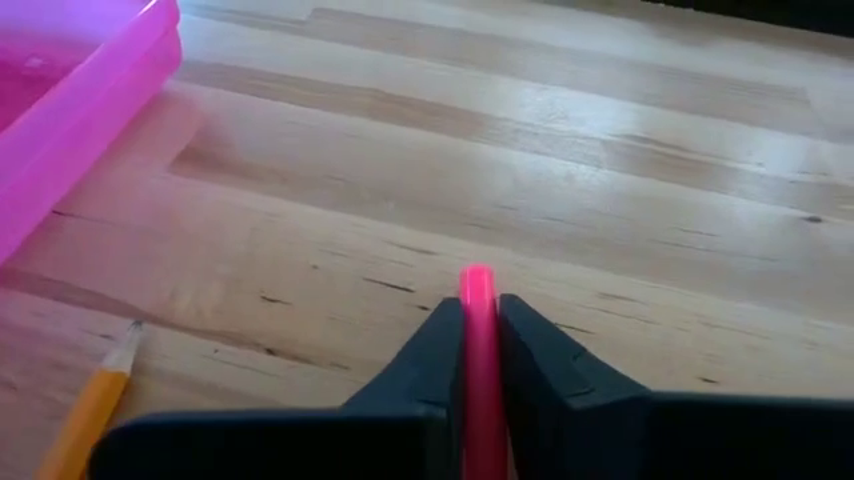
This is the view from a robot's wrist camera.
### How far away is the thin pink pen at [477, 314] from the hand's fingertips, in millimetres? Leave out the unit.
14

